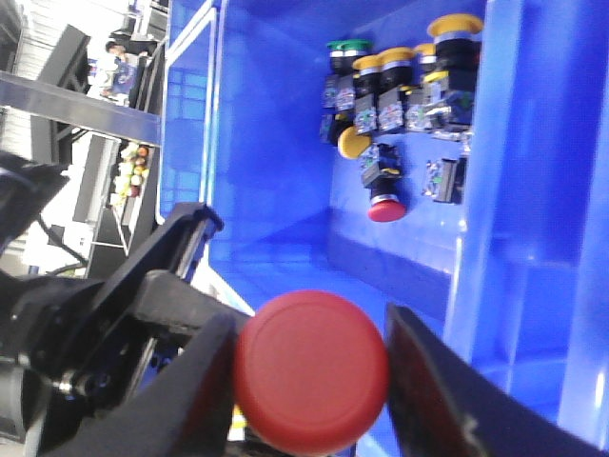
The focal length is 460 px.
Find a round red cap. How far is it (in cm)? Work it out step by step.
Position in the image: (312, 370)
Edges: (232, 373), (388, 373)
Size in the image = 388 - 232 = 156 px
True size ≈ 3.4 cm
Distance from the camera = focal length · true size / size in the image = 460 · 3.4 / 156 = 10.0 cm
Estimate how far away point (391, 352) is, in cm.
10.7
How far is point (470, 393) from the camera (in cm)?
8.2
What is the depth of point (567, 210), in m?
0.175
